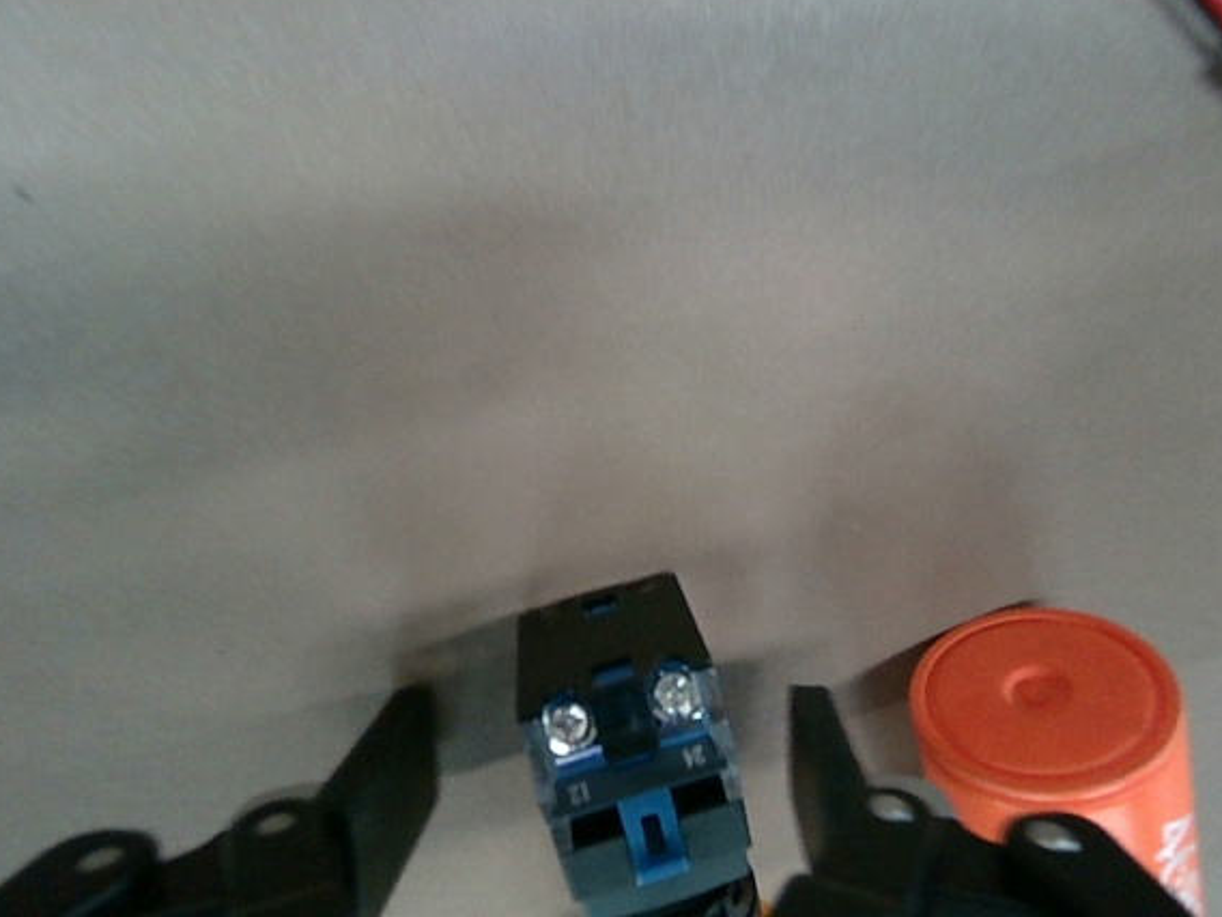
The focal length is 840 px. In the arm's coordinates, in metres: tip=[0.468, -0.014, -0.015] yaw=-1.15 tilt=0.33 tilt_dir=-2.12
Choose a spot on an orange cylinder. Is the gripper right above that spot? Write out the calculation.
Orange cylinder: at (1044, 711)
Going straight down, the gripper lands at: (614, 725)
Gap right in the picture ~ 0.074 m
Gap up in the picture ~ 0.013 m
Picture right, in the arm's axes = (cos(yaw), sin(yaw)) = (cos(-1.15), sin(-1.15)) = (0.408, -0.913)
Picture up, in the arm's axes = (-sin(yaw), cos(yaw)) = (0.913, 0.408)
Move = gap right * picture right + gap up * picture up = 0.074 * (0.408, -0.913) + 0.013 * (0.913, 0.408) = (0.042, -0.062) m
Target = tip + move = (0.468, -0.014) + (0.042, -0.062) = (0.510, -0.076) m
Distance to move = sqrt(0.042**2 + (-0.062)**2) = 0.075 m
Lined up (within 0.02 m)? 0.075 >= 0.02, so no
